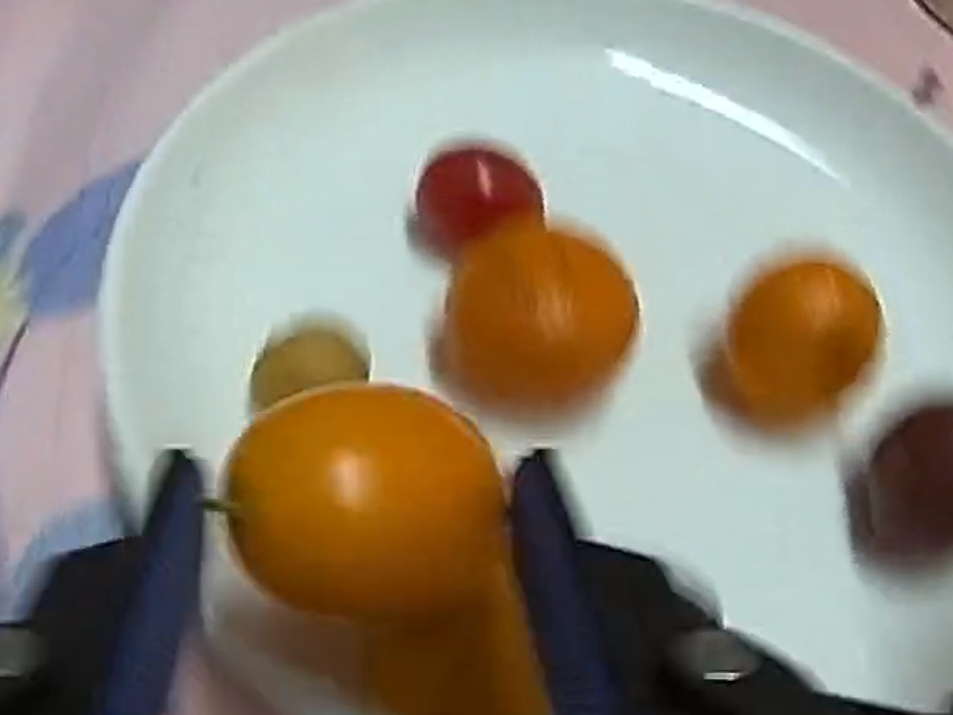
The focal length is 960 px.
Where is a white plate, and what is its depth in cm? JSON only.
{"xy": [694, 131], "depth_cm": 29.0}
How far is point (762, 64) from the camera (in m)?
0.290
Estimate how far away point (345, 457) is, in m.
0.122
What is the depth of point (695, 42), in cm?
29.7
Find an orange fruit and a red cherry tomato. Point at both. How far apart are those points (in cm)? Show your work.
Orange fruit: pixel (538, 319), depth ≈ 20.3 cm
Red cherry tomato: pixel (470, 187), depth ≈ 23.8 cm
Offset across the image ≈ 3.2 cm
Depth offset = 23.8 - 20.3 = 3.5 cm
Straight-line distance = sqrt(offset across the image^2 + depth offset^2) = sqrt(3.2^2 + 3.5^2) = 4.7 cm
